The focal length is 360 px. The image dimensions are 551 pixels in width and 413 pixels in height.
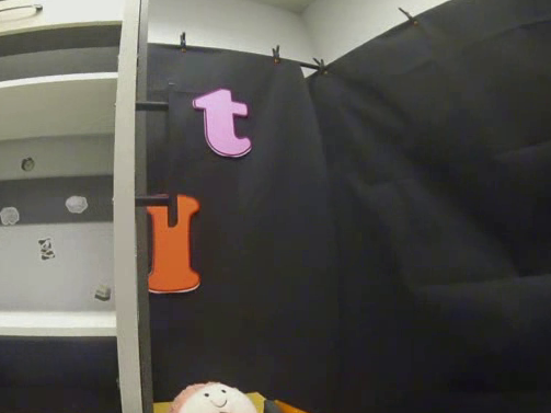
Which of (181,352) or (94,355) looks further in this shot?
(181,352)

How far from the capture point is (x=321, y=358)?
3.474 ft

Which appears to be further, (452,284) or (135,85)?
(452,284)

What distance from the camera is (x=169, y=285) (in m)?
0.886

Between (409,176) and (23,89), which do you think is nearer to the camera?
(23,89)

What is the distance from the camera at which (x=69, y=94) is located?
532 millimetres

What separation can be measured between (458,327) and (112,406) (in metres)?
0.933

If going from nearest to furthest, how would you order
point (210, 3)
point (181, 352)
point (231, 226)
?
point (181, 352), point (231, 226), point (210, 3)

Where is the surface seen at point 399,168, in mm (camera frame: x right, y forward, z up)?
(408, 1102, 151)

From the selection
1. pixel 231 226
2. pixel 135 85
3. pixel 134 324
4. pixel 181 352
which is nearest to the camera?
pixel 134 324

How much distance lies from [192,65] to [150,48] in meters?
0.182

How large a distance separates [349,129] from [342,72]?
0.916 ft

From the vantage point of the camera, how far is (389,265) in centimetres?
107.4

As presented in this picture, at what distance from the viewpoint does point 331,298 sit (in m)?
1.120

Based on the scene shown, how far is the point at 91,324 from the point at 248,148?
855mm

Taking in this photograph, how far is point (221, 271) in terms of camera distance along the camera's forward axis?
98.6 cm

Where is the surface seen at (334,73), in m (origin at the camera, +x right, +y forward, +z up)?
(0.269, 1.330, 0.603)

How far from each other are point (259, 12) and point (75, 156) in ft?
6.782

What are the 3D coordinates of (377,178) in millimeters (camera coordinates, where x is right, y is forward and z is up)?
(345, 1154, 116)

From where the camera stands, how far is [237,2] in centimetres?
211.9

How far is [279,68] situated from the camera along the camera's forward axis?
1.343 metres

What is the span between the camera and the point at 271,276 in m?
1.049

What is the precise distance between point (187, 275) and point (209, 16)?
1.913 metres
